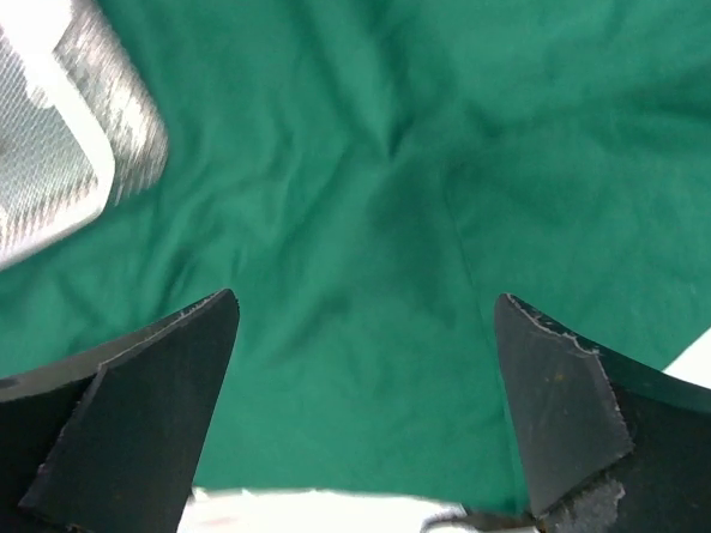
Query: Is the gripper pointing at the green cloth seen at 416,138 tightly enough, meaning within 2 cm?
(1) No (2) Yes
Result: (1)
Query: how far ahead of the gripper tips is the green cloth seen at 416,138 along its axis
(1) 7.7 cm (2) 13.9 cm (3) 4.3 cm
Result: (2)
